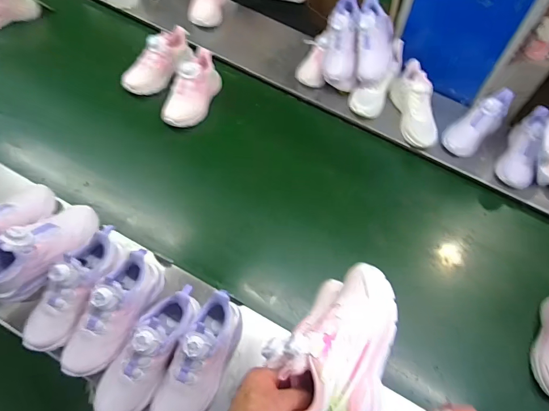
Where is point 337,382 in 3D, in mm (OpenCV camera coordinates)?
(68, 190, 384)

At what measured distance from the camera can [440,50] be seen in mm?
991

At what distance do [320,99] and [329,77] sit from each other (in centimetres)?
8.5

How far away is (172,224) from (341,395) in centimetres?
61.2

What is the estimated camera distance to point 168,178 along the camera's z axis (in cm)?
95.9

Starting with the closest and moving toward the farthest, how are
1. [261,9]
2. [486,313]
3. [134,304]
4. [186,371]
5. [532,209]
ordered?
[186,371] → [134,304] → [486,313] → [532,209] → [261,9]

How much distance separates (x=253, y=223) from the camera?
885 millimetres

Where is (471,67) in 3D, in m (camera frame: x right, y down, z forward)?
(0.548, -0.387, 0.956)

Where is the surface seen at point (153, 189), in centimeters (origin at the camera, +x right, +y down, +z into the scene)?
(-28.5, -3.8, 93.7)

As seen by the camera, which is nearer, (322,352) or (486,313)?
(322,352)

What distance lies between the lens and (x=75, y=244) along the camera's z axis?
0.788m

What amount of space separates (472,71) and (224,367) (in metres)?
0.971

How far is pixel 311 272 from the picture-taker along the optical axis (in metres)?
0.800

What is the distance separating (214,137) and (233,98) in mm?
134

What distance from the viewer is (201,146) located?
1004 mm

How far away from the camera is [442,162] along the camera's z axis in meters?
0.948

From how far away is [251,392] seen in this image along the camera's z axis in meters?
0.390

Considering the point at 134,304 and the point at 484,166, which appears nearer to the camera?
the point at 134,304

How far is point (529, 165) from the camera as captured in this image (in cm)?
87.5

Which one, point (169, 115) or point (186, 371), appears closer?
point (186, 371)

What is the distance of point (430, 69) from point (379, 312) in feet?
2.924

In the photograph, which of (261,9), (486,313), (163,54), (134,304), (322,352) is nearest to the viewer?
(322,352)

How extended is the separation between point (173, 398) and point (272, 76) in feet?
2.806
